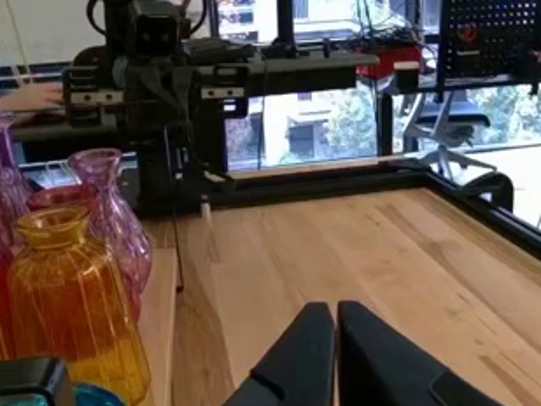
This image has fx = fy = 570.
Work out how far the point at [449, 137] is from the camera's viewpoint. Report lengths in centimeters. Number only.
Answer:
357.2
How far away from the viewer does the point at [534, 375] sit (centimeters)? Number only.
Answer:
38.6
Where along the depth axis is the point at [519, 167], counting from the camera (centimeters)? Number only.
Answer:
368.4
